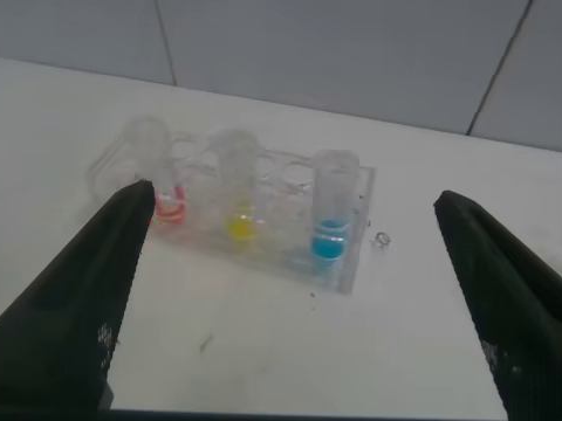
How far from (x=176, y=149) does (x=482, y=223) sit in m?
0.41

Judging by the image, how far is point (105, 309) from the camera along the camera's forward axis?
8.2 centimetres

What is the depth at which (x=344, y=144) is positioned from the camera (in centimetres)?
46.0

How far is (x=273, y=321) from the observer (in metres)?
0.31

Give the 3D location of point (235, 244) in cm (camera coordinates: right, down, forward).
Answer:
(-4.3, 3.3, 35.9)

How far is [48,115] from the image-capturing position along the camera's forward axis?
0.52 meters

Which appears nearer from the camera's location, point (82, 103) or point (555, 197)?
point (555, 197)

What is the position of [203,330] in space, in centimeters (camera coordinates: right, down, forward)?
(-6.3, 9.7, 30.5)

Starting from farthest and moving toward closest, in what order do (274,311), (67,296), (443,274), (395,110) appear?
(395,110) > (443,274) > (274,311) > (67,296)

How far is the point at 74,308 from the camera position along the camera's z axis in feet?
0.23

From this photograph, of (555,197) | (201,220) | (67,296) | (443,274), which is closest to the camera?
(67,296)

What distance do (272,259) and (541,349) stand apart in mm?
281

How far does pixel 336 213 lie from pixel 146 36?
0.38 meters

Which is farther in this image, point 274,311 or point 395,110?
point 395,110

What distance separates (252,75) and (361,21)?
0.498ft

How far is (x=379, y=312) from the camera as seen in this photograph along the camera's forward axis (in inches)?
12.42

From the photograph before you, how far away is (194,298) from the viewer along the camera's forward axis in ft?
1.06

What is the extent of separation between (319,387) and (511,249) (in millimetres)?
221

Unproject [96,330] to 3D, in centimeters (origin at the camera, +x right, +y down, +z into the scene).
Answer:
(-3.8, 2.5, 7.7)

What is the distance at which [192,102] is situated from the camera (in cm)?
52.0

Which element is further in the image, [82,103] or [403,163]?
[82,103]

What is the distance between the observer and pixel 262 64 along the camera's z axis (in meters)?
0.48

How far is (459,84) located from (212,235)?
0.32 m
